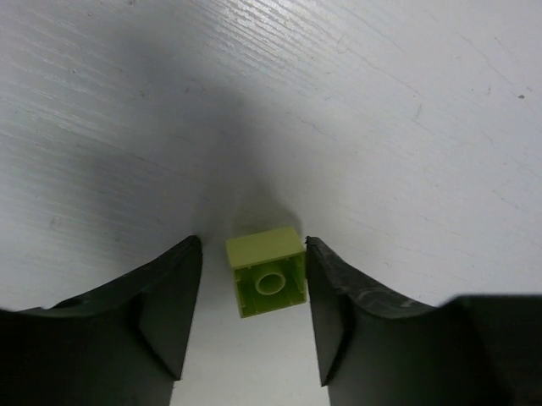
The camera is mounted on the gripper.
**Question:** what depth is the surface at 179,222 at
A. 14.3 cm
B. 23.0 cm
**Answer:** A.

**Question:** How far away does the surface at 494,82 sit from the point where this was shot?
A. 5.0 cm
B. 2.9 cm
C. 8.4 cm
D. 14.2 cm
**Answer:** D.

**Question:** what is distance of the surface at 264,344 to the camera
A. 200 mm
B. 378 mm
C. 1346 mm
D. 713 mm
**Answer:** A.

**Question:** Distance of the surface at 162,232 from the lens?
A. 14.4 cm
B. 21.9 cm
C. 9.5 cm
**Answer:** A.

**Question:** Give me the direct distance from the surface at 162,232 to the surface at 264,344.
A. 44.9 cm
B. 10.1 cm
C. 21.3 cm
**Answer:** B.

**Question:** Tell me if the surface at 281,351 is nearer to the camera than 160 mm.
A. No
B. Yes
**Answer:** A.

